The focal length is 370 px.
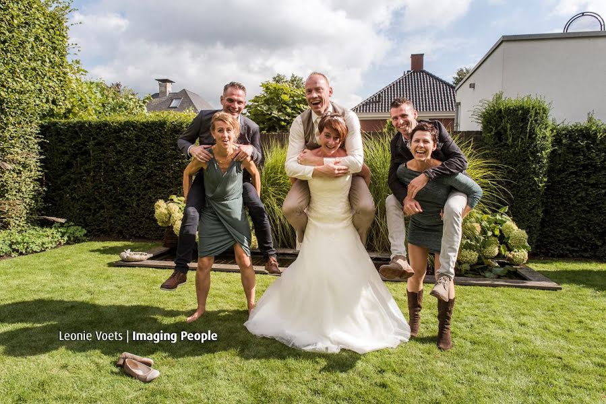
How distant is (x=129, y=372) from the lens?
8.75 feet

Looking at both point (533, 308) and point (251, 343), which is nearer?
point (251, 343)

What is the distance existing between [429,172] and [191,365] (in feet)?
7.77

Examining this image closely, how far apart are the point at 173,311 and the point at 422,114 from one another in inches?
880

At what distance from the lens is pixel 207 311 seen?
13.0ft

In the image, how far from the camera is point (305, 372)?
2707 mm

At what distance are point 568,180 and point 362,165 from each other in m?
5.29

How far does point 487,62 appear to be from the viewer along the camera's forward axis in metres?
13.5

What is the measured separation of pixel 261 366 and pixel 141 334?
49.9 inches

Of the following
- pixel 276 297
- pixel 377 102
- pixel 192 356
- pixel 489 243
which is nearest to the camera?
pixel 192 356

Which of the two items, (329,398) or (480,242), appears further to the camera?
(480,242)

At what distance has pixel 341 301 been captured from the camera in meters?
3.17

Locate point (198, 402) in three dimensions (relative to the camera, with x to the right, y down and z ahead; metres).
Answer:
(-0.66, 1.26, 2.36)

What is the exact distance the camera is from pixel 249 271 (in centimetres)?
376

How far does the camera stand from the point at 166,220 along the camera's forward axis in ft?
21.1

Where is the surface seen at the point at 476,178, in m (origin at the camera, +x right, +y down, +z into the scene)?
(2.83, -0.38, 6.10)

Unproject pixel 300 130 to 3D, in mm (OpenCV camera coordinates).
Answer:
(-19, -665, 3502)

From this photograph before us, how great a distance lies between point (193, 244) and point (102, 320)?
3.93 feet

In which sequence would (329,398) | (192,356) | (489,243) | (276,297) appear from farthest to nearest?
(489,243)
(276,297)
(192,356)
(329,398)

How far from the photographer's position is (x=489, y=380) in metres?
2.60

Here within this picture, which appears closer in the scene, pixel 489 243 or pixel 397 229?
pixel 397 229

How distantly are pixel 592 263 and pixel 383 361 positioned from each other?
18.2 ft

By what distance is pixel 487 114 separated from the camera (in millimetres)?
6676
